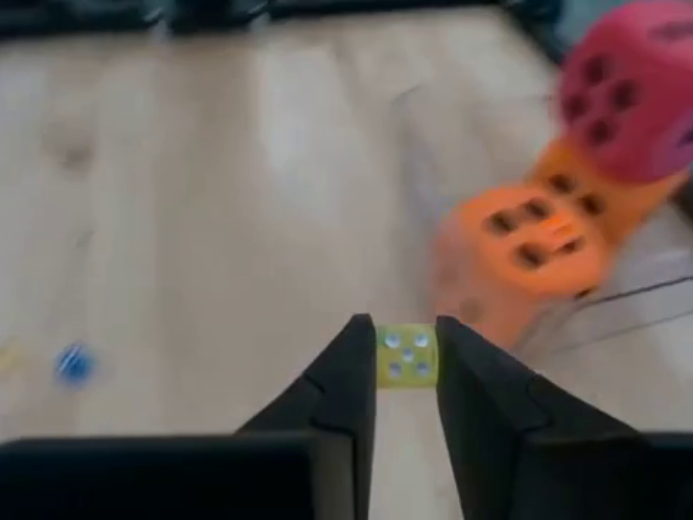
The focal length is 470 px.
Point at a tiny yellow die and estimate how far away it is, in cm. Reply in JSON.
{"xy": [407, 356], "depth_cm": 10.3}
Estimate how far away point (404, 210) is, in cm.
38.5
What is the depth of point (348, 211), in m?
0.379
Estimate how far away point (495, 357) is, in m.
0.083
